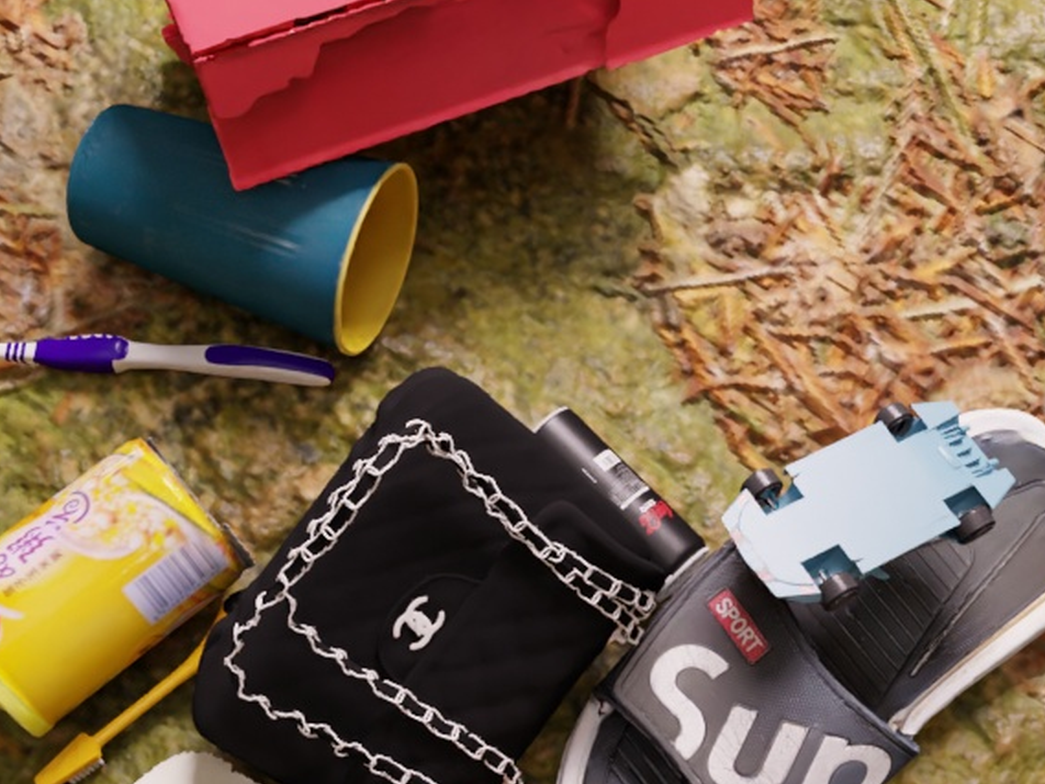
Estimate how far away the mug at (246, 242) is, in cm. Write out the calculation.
Opposite edges: (65, 190), (409, 265)
True size ≈ 13.9 cm
Apparent size = √((409 - 65)² + (265 - 190)²) = 352 px
Focal length ≈ 1690 px
Depth = focal length · true size / apparent size = 1690 · 13.9 / 352 = 66.7 cm
